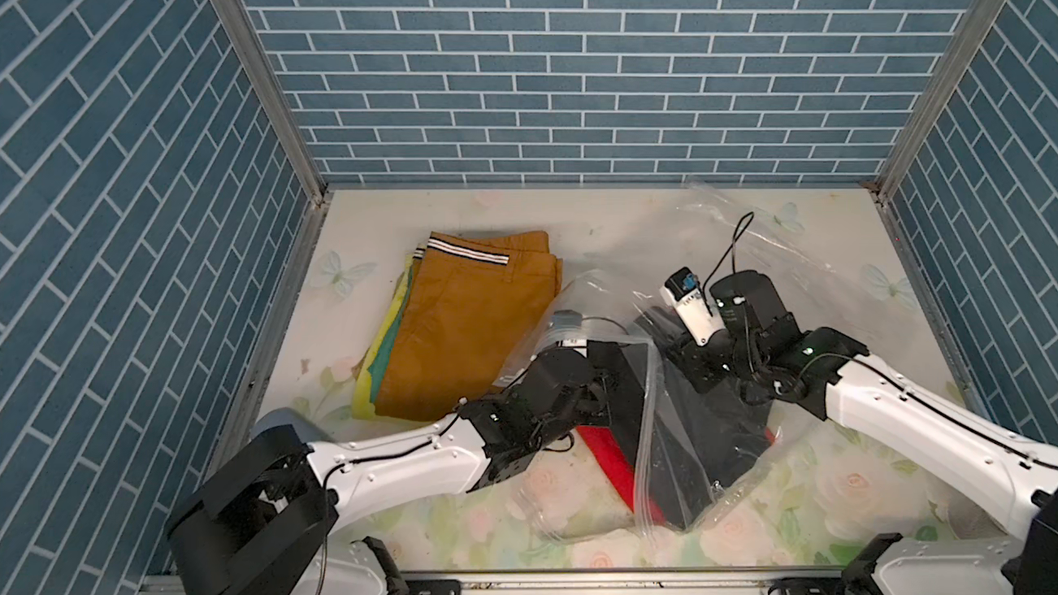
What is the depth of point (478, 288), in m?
0.930
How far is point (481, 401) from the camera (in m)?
0.670
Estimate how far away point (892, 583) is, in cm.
62.5
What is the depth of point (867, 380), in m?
0.552
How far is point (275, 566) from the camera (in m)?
0.415
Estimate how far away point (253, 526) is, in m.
0.463
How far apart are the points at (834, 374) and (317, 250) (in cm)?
93.9
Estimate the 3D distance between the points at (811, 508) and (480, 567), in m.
0.462
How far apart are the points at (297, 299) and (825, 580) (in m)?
0.930
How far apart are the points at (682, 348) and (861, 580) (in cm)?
31.6
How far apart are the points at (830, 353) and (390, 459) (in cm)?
42.3
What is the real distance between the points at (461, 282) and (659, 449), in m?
0.396
